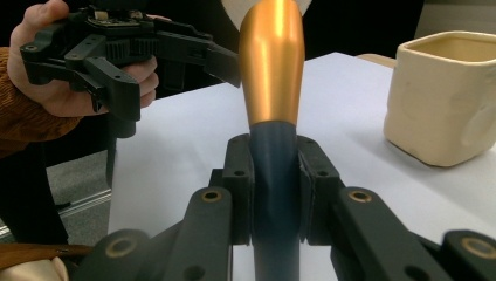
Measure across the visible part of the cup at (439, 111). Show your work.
Physical size ≈ 13.6 cm
Edge pixels: (439, 33), (439, 165)
Apparent size = 165 - 33 = 132 px
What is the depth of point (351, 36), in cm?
101.5
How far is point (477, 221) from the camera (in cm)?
20.2
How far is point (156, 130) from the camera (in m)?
0.40
